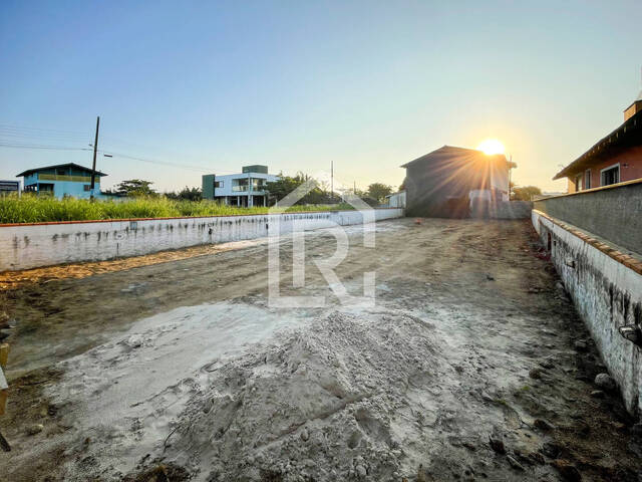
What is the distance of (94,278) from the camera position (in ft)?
23.1

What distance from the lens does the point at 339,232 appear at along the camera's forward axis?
56.6 feet

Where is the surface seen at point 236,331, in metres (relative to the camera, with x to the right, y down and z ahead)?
(-1.19, 1.27, 4.10)

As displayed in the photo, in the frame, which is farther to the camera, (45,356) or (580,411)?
(45,356)

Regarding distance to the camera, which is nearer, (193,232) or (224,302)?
(224,302)

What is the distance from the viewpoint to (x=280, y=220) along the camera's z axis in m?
16.5

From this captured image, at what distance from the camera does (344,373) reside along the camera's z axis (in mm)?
2816

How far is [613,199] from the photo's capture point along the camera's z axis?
12.8 ft

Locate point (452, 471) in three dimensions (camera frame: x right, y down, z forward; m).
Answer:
(0.91, 1.60, 2.03)

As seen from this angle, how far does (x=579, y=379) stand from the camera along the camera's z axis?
3.05 meters

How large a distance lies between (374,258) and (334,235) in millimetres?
6268

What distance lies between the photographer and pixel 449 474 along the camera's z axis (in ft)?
6.57

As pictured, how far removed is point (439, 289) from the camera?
240 inches

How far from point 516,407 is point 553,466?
59cm

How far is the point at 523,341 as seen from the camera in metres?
3.83

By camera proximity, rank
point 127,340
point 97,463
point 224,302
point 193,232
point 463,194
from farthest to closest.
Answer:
point 463,194
point 193,232
point 224,302
point 127,340
point 97,463

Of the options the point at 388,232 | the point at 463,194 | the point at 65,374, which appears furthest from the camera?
the point at 463,194

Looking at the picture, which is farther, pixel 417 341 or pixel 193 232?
pixel 193 232

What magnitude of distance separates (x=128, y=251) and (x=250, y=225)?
579cm

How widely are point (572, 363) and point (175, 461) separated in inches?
162

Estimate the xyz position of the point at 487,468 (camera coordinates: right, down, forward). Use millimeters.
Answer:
(1165, 1594, 2051)

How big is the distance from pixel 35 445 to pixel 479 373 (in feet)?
13.1

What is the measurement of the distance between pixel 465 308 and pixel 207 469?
4.44m
